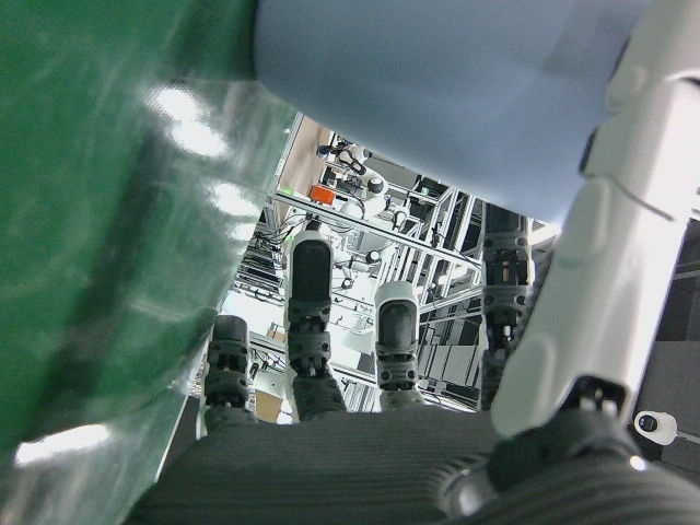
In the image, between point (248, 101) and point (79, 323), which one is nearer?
point (79, 323)

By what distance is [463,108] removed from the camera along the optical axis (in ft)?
0.501

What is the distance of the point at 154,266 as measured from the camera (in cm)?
13.8

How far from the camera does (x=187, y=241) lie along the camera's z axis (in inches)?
6.02

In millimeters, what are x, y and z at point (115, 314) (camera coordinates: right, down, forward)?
(-59, 12, 126)

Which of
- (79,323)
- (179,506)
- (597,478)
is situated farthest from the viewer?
(79,323)

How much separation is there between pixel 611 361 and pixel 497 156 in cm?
10.9

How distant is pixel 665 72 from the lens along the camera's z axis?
0.227 feet

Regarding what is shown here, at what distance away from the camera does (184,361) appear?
16.5cm

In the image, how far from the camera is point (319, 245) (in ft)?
0.808

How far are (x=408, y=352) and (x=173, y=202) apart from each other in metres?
0.147

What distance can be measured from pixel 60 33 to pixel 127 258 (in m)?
0.059

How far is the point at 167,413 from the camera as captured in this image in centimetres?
16.5

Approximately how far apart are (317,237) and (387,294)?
0.044 m

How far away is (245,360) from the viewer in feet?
0.652

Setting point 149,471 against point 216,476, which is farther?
point 149,471

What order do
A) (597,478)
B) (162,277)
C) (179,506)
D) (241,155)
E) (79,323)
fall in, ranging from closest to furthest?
1. (597,478)
2. (179,506)
3. (79,323)
4. (162,277)
5. (241,155)

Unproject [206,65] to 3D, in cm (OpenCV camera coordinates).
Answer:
(-3.5, -4.8, 12.0)

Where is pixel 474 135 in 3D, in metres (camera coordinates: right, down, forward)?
(0.038, -0.041, 0.159)

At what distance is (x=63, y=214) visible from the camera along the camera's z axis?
8.8 centimetres

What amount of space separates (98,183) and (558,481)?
3.56 inches

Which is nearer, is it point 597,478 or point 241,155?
point 597,478

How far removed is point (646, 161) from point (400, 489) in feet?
0.197
